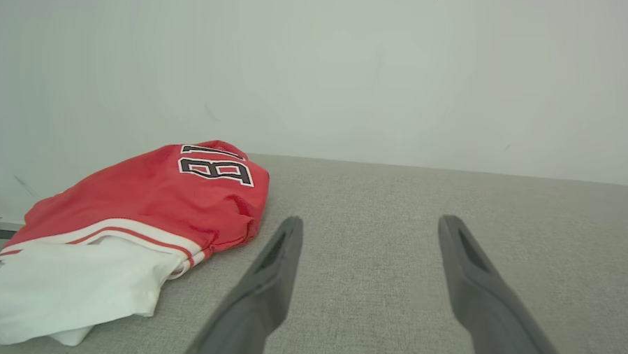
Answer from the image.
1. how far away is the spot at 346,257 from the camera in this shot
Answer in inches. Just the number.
11.2
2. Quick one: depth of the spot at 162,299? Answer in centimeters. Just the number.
25.5
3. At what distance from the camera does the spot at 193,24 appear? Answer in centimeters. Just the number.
65.1
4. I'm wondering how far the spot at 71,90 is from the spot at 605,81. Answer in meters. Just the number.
1.007
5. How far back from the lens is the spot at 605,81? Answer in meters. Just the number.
0.548
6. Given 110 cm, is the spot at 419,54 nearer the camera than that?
yes
